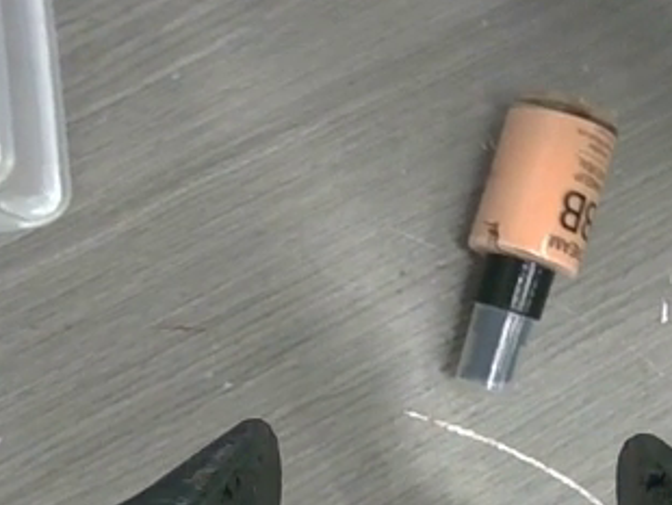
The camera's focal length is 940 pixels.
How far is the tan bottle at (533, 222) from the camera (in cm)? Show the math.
Actual size: about 9.2 cm
Opposite edges: (484, 384), (571, 102)
Size in the image = sqrt((571 - 484)^2 + (384 - 102)^2) = 295 px
Depth = focal length * actual size / size in the image = 940 * 9.2 / 295 = 29.3 cm
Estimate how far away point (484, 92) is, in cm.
32.1
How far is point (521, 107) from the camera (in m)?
0.295
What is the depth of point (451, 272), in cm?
31.9
